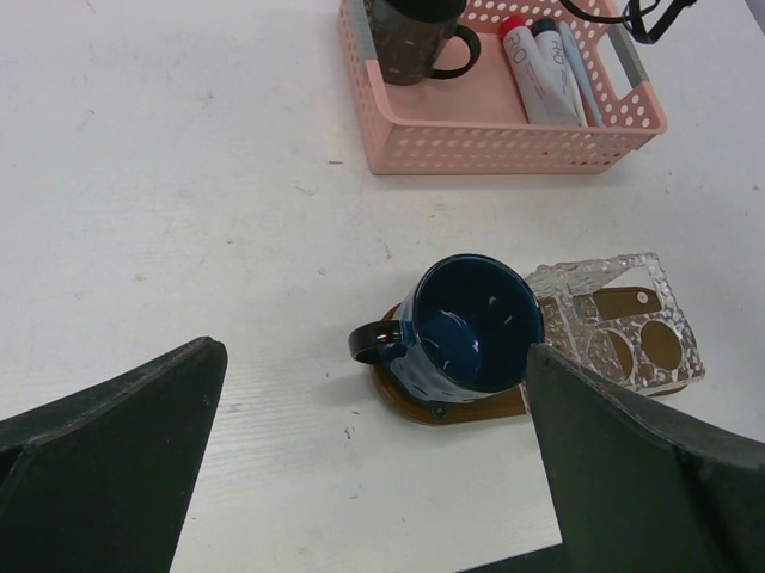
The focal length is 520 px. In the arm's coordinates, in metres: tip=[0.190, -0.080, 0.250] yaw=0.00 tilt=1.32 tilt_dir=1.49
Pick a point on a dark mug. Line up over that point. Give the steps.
Dark mug: pixel (461, 331)
Going straight down, the gripper lands at: (282, 451)
Gap right in the image ≈ 0.123 m
Gap up in the image ≈ 0.089 m
Image right, in the arm's axes = (cos(yaw), sin(yaw)) = (cos(0.00), sin(0.00)) = (1.000, 0.000)
Image up, in the arm's axes = (-sin(yaw), cos(yaw)) = (0.000, 1.000)
Move = gap right · image right + gap up · image up = 0.123 · (1.000, 0.000) + 0.089 · (0.000, 1.000) = (0.123, 0.089) m
Goal = tip + move = (0.190, -0.080) + (0.123, 0.089) = (0.313, 0.009) m
Distance to move = √(0.123² + 0.089²) = 0.152 m
Lined up to begin with (within 0.02 m)? 0.152 ≥ 0.02, so no
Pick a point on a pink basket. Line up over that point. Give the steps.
Pink basket: pixel (444, 125)
Going straight down, the gripper lands at: (282, 451)
Gap right in the image ≈ 0.096 m
Gap up in the image ≈ 0.244 m
Image right, in the arm's axes = (cos(yaw), sin(yaw)) = (cos(0.00), sin(0.00)) = (1.000, 0.000)
Image up, in the arm's axes = (-sin(yaw), cos(yaw)) = (0.000, 1.000)
Move = gap right · image right + gap up · image up = 0.096 · (1.000, 0.000) + 0.244 · (0.000, 1.000) = (0.096, 0.244) m
Goal = tip + move = (0.190, -0.080) + (0.096, 0.244) = (0.286, 0.164) m
Distance to move = √(0.096² + 0.244²) = 0.262 m
Lined up to begin with (within 0.02 m)? 0.262 ≥ 0.02, so no
